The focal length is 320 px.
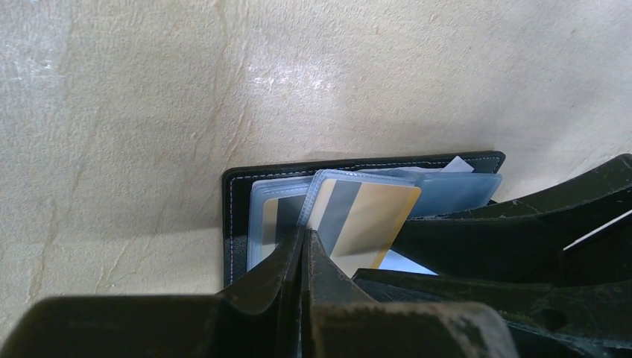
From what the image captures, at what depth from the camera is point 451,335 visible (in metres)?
0.03

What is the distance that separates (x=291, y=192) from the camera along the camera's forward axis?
0.14 meters

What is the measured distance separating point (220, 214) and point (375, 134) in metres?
0.08

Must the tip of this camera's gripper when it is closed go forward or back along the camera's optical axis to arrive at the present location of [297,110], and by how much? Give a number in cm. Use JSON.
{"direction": "back", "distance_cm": 2.7}

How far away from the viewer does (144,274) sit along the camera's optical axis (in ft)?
0.47

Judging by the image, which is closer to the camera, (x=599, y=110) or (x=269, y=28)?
(x=269, y=28)

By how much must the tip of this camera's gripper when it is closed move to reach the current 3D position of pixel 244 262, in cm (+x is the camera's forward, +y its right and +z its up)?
(0.5, -2.9, -1.5)

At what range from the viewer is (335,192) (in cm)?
14.2

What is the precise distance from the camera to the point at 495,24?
0.431ft

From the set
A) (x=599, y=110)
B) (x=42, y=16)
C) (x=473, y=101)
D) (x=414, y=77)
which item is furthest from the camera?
(x=599, y=110)

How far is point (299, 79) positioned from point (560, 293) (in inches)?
4.68

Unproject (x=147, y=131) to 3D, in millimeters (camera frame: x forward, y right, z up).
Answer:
(104, -57, 16)

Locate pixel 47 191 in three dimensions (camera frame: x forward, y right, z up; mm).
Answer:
(104, -90, -3)

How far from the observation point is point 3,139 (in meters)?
0.09

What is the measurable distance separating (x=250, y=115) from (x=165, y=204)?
0.05m

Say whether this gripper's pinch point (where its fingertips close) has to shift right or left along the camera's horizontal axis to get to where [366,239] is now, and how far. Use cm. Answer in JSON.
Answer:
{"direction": "right", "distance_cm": 3.2}

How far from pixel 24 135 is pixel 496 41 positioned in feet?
0.57

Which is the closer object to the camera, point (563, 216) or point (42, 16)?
point (42, 16)

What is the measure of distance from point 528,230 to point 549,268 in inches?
0.86

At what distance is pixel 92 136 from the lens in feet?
0.32

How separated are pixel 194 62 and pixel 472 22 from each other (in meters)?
0.11

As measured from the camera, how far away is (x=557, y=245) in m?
0.14

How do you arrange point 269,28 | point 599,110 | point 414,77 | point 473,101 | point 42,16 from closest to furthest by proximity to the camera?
point 42,16 < point 269,28 < point 414,77 < point 473,101 < point 599,110

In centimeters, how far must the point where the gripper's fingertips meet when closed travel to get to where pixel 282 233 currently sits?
1.0

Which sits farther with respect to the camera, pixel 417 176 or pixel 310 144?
pixel 417 176

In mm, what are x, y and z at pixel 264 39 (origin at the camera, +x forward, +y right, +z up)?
(101, -18, 45)

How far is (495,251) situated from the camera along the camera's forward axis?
0.517 ft
